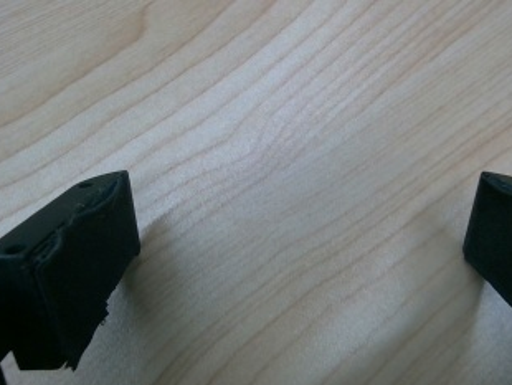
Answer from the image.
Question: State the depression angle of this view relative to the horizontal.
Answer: 67°

